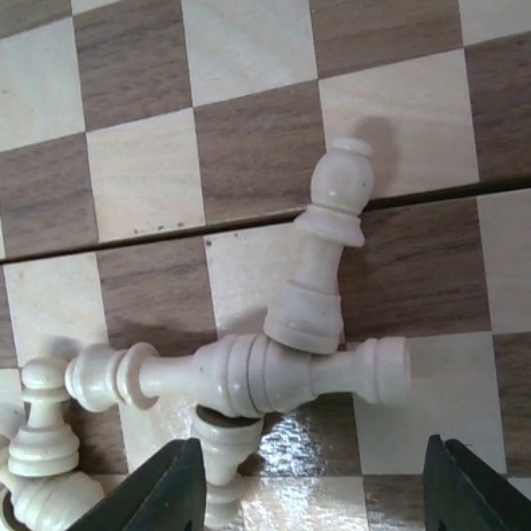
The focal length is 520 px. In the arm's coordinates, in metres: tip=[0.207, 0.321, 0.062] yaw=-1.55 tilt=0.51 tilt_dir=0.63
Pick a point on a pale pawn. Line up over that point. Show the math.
Pale pawn: at (47, 503)
Where the gripper would land: (343, 434)
Offset right in the picture ≈ -0.069 m
Offset up in the picture ≈ -0.020 m
Picture right, in the arm's axes = (cos(yaw), sin(yaw)) = (cos(-1.55), sin(-1.55)) = (0.021, -1.000)
Picture up, in the arm's axes = (-sin(yaw), cos(yaw)) = (1.000, 0.021)
Move = offset right · picture right + offset up · picture up = -0.069 · (0.021, -1.000) + (-0.020) · (1.000, 0.021) = (-0.021, 0.069) m
Goal = tip + move = (0.207, 0.321) + (-0.021, 0.069) = (0.186, 0.390) m
Distance to move = √((-0.021)² + 0.069²) = 0.072 m
Lined up before the move (within 0.02 m)? 0.072 ≥ 0.02, so no
